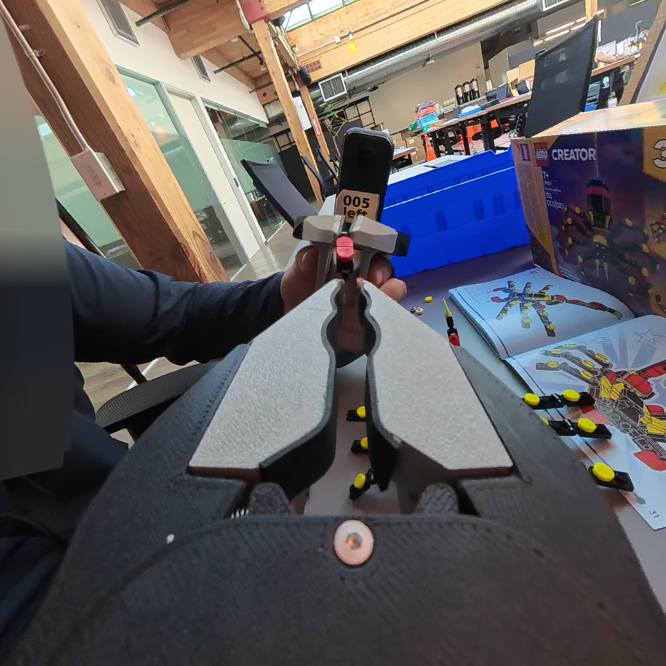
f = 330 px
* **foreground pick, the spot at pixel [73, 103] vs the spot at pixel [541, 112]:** The spot at pixel [73, 103].
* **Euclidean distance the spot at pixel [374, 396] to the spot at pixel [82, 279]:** 16 inches.
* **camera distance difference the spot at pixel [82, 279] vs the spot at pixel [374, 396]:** 11 inches.
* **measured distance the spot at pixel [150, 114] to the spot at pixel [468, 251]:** 190 inches.
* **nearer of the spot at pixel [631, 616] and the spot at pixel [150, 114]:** The spot at pixel [631, 616].
